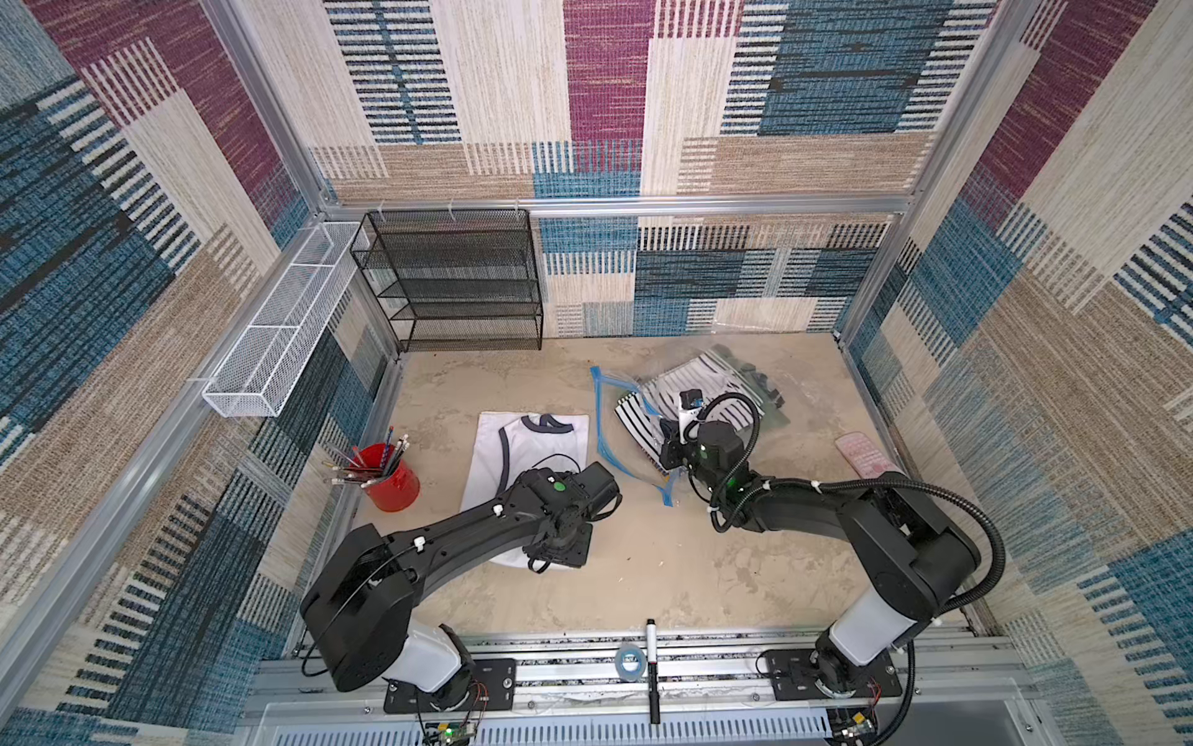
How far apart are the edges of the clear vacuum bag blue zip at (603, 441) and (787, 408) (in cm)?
43.1
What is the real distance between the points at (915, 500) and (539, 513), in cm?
41.4
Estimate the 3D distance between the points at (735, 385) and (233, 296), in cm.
94.5
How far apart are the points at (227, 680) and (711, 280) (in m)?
1.17
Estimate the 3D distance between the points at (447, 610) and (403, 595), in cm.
46.9
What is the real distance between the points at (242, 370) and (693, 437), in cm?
71.1
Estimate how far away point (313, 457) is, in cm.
92.5
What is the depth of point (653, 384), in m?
1.07
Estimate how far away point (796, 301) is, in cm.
119.1
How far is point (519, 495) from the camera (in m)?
0.58
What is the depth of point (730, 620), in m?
0.81
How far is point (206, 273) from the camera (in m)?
0.68
